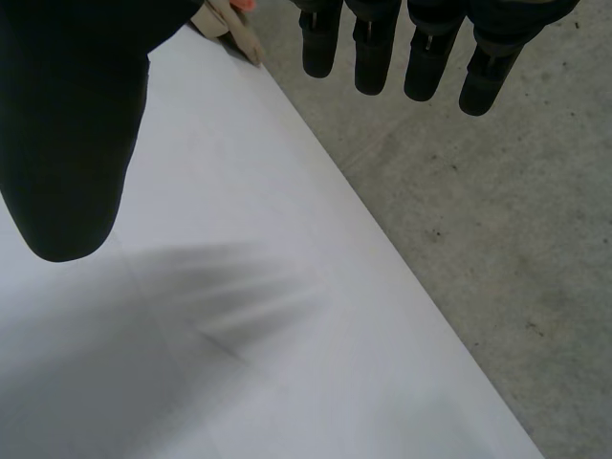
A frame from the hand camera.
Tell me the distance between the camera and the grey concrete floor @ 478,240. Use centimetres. Around 62.9 cm
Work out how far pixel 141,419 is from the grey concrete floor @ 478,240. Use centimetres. Around 59.0 cm
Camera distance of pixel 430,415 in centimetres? Around 38.4 cm
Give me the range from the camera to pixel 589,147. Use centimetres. Around 55.3 cm
